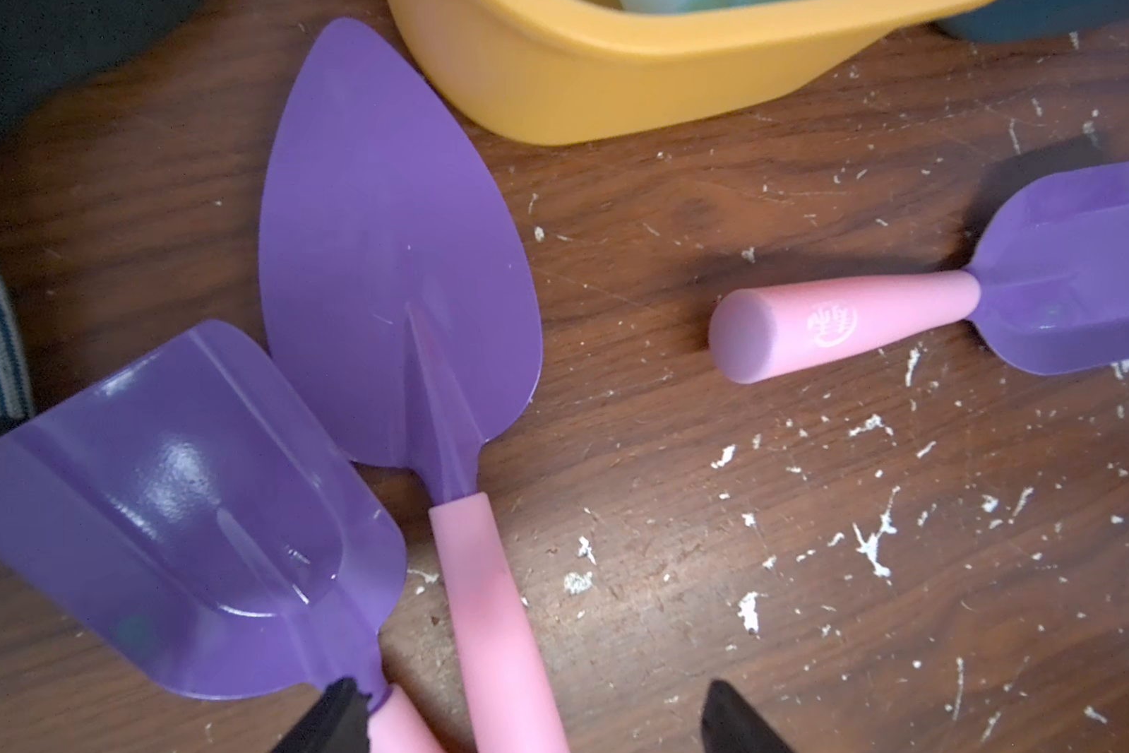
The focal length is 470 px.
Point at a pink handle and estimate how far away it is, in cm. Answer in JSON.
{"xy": [514, 713], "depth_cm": 12.3}
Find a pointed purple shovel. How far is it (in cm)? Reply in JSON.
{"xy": [401, 313], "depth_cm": 12.9}
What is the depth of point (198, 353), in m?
0.10
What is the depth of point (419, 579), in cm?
14.3
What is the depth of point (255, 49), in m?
0.12
